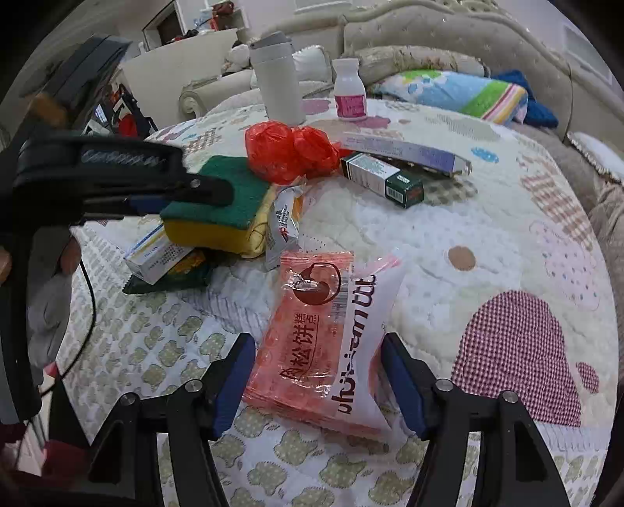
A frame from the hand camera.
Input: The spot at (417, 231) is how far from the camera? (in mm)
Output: Around 164mm
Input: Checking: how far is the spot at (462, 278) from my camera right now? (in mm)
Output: Around 135mm
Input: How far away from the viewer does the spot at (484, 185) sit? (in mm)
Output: Around 187mm
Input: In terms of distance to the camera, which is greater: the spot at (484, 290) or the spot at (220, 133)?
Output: The spot at (220, 133)
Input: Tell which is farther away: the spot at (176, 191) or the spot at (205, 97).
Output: The spot at (205, 97)
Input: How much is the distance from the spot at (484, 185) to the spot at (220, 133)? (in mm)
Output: Around 466mm
